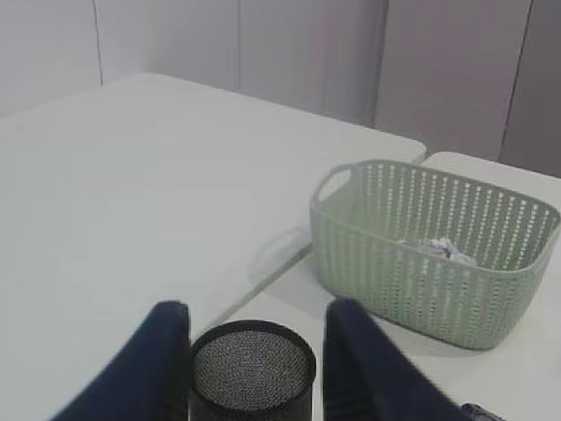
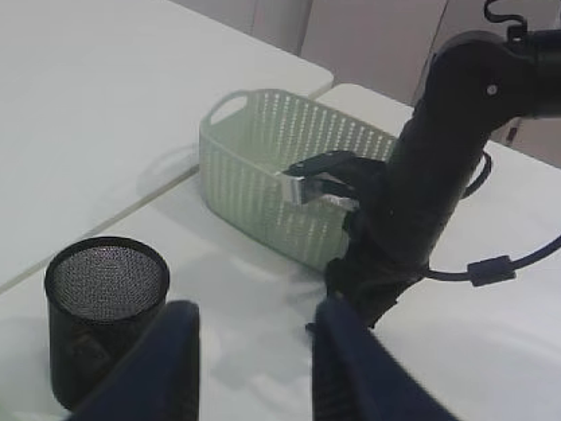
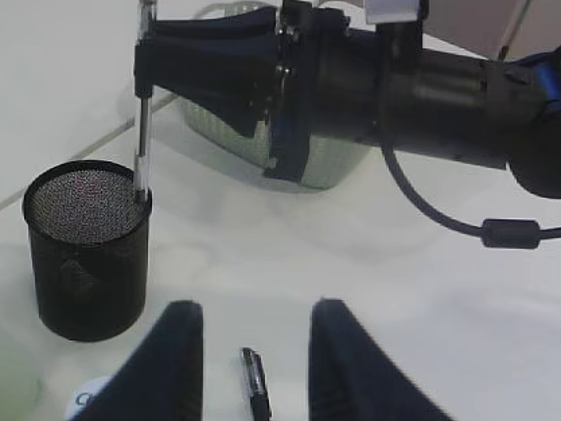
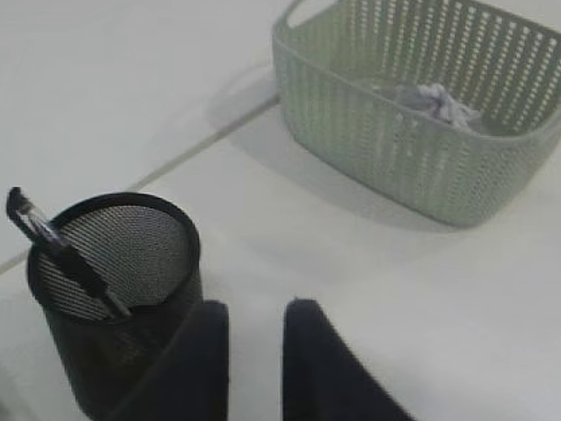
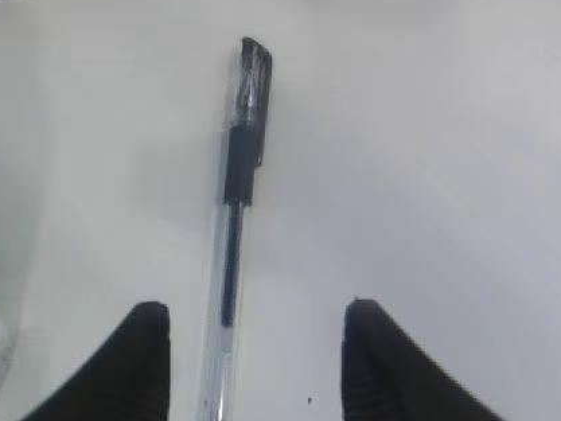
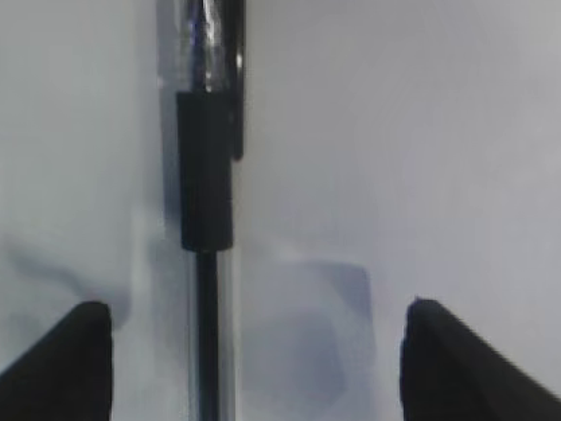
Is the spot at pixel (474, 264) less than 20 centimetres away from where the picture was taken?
Yes.
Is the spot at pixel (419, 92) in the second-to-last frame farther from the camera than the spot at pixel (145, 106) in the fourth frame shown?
No.
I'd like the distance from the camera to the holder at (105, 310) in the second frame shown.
45.6 centimetres.
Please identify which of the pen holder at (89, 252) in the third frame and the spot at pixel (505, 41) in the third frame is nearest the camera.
The pen holder at (89, 252) in the third frame.
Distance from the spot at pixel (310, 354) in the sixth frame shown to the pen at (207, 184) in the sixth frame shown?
4.2 centimetres.
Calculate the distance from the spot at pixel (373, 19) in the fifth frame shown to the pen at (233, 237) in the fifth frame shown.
10.5 centimetres.
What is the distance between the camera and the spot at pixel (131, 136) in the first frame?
99.9 centimetres.
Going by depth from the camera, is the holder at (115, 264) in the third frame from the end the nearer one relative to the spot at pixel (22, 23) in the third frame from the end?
Yes.
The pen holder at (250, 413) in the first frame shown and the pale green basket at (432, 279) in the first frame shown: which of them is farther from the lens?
The pale green basket.
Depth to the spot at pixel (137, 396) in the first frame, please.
8.6 centimetres.
